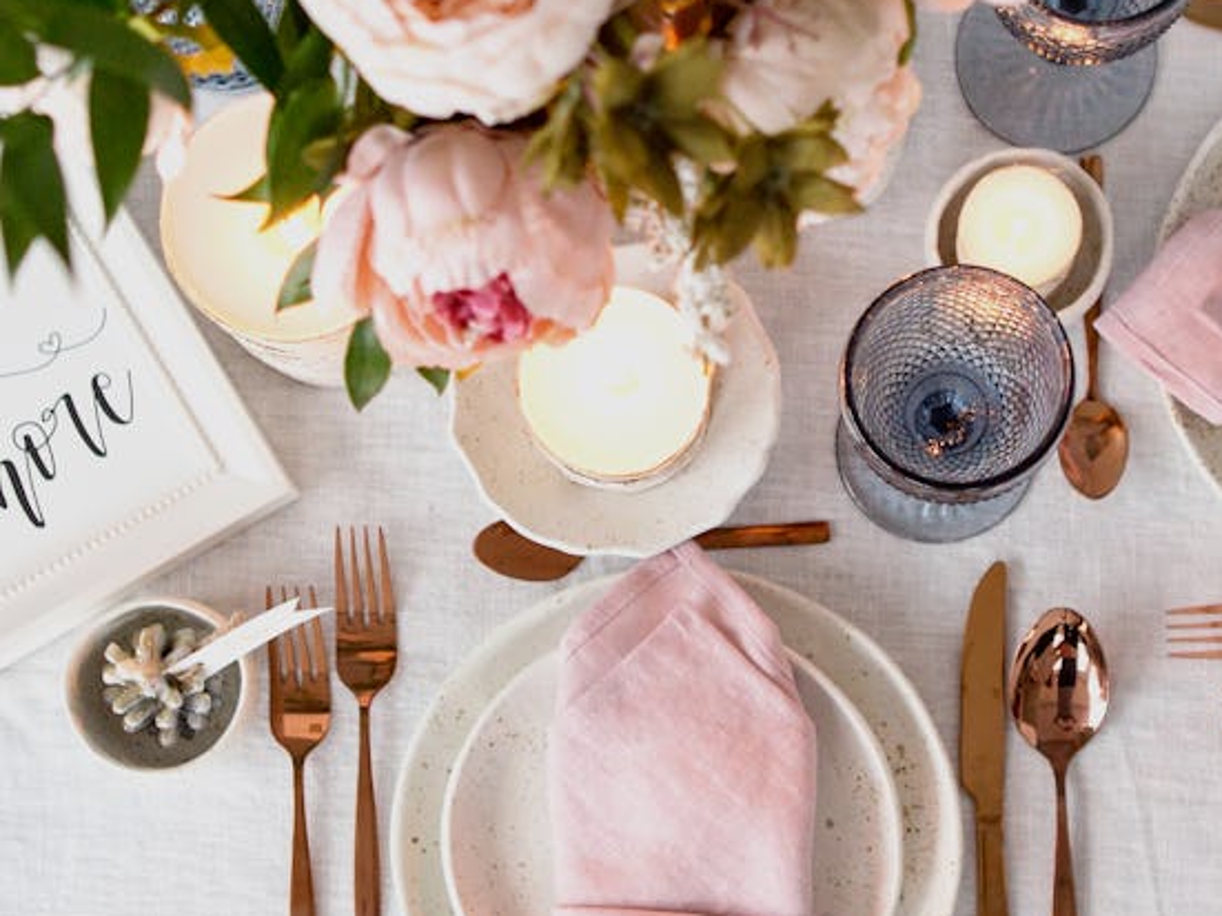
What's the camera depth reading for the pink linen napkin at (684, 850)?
It's 1.129 m away.

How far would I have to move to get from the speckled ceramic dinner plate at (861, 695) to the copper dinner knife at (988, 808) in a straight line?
0.077 m or so.

